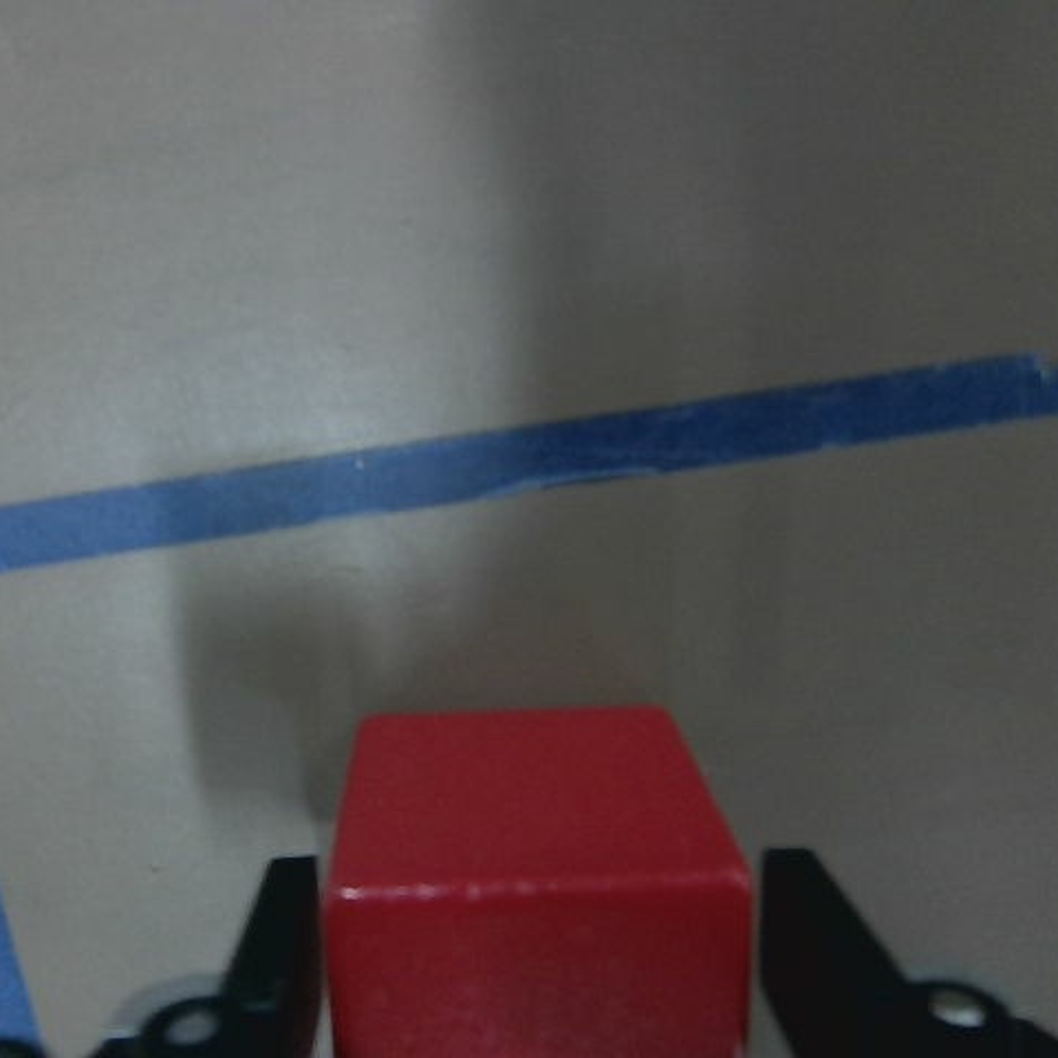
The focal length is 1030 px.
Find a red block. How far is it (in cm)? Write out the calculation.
Position in the image: (536, 898)
Opposite edges: (329, 882), (748, 882)
Size in pixels = 748 - 329 = 419 px
Physical size: about 4.9 cm
Depth = focal length * physical size / size in pixels = 1030 * 4.9 / 419 = 12.0 cm
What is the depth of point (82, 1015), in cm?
18.8
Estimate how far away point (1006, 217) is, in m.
0.149
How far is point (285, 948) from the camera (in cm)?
11.7
